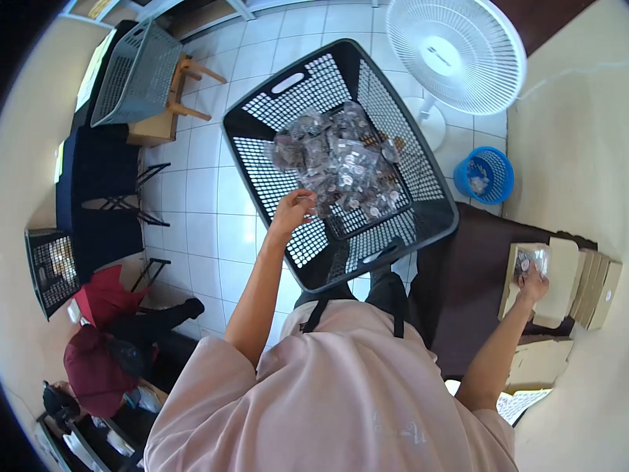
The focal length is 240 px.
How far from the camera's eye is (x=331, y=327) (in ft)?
1.482

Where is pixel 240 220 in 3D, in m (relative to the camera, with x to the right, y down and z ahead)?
(-0.511, -0.105, 1.603)

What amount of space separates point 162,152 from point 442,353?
2215 mm

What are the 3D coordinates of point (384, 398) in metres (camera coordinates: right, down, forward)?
(0.069, 0.173, 0.207)

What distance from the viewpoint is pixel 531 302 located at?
0.339 m

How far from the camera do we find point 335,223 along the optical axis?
871 millimetres

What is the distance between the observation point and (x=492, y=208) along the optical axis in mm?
1074

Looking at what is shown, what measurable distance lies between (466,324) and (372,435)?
49.7 cm

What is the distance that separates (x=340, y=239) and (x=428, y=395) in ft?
2.202

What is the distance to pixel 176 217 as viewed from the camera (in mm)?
1680

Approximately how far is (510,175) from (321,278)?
970mm

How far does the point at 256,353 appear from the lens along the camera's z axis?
0.375 metres

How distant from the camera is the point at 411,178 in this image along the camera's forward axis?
70.4 centimetres

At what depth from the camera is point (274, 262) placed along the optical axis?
433 millimetres

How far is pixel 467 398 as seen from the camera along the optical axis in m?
0.286

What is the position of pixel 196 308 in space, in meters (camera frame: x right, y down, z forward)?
(-0.976, 0.564, 1.736)

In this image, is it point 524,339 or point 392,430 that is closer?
point 392,430

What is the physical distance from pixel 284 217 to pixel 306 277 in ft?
0.755

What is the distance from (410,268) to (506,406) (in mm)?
900
